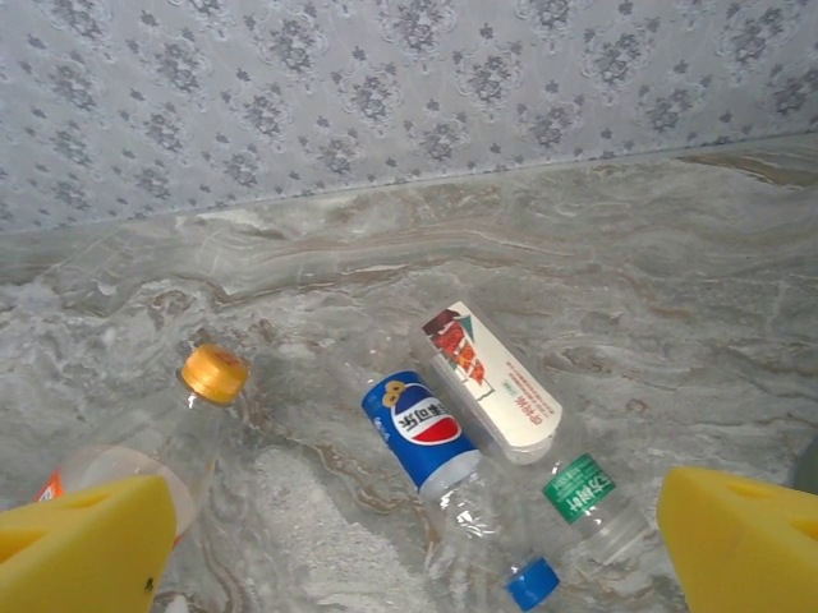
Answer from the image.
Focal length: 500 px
If this photo were printed on thin paper and viewed through the back against a light, would the green-label bottle at (586, 492) appear to the right or left of the blue-label bottle at (418, 431)?
A) left
B) right
A)

Is pulling the green-label bottle at (586, 492) to the left in the photo a way to move it away from the blue-label bottle at (418, 431)?
A) no
B) yes
A)

